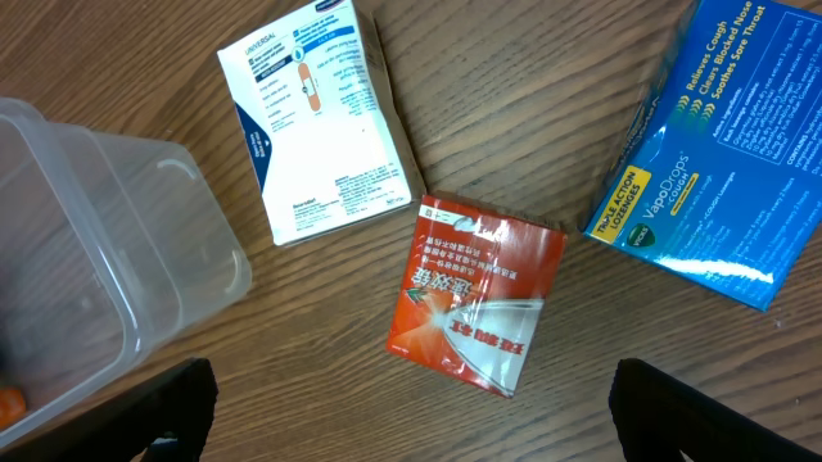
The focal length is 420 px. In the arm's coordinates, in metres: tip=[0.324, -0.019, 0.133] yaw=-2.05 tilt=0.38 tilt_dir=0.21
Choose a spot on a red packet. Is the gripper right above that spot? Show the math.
Red packet: pixel (483, 258)
Where the gripper would land: (465, 270)
Error right in the picture ≈ 0.008 m
Error up in the picture ≈ 0.006 m
Picture right, in the arm's axes = (cos(yaw), sin(yaw)) = (cos(-2.05), sin(-2.05)) = (-0.461, -0.887)
Picture up, in the arm's axes = (-sin(yaw), cos(yaw)) = (0.887, -0.461)
Move = error right · picture right + error up · picture up = 0.008 · (-0.461, -0.887) + 0.006 · (0.887, -0.461) = (0.002, -0.010) m
Goal = tip + move = (0.324, -0.019) + (0.002, -0.010) = (0.326, -0.029) m
Distance to move = √(0.002² + (-0.010)²) = 0.010 m
Lined up (within 0.02 m)? 0.010 < 0.02, so yes
